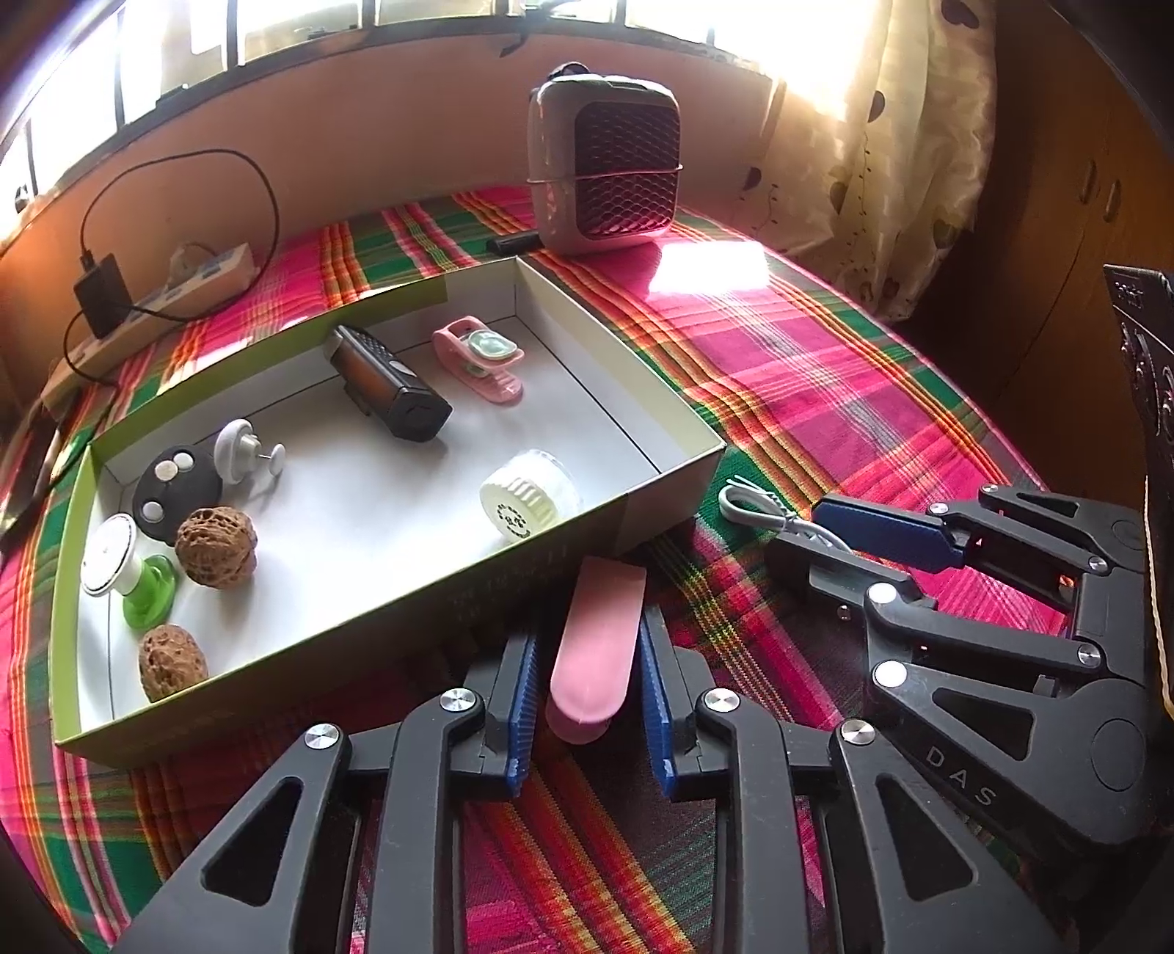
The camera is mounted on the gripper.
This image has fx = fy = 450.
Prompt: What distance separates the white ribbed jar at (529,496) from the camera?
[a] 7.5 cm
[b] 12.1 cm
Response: b

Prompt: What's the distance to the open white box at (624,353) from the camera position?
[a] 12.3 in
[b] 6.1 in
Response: b

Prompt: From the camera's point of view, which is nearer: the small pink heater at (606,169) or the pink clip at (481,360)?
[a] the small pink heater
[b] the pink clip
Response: b

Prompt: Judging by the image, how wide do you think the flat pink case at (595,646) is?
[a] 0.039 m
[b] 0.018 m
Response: b

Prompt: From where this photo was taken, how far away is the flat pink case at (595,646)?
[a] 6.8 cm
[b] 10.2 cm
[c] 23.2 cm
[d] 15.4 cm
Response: b

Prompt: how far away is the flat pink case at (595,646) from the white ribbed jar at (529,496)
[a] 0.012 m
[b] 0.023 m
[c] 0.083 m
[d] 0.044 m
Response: d

